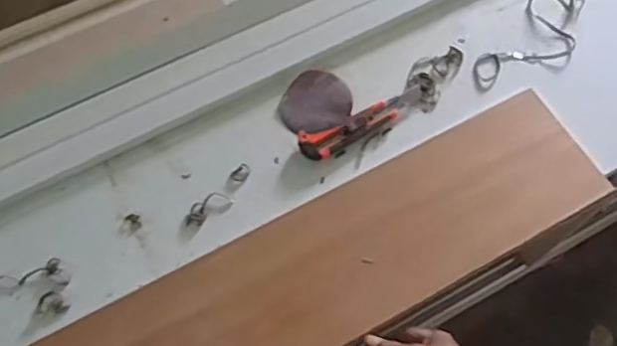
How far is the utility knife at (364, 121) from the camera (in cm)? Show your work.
Edge pixels: (298, 144), (420, 96)
Actual span across the line of sight ≈ 16.9 cm
Span in pixels = √((420 − 298)² + (144 − 96)²) = 131 px
Focal length ≈ 620 px
Depth = focal length × actual span / span in pixels = 620 × 16.9 / 131 = 80.0 cm
